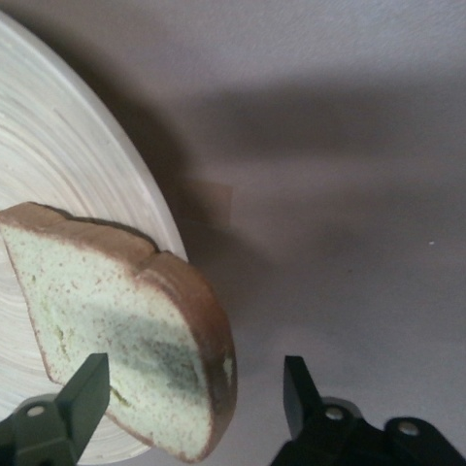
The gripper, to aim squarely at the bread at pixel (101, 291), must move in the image up.
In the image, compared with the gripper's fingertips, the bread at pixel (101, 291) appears higher.
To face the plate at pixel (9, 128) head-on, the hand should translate 9.6 centimeters to the left and 10.9 centimeters up.
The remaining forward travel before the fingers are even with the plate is 3.5 centimeters.
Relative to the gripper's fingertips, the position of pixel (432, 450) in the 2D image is lower.
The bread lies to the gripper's left.
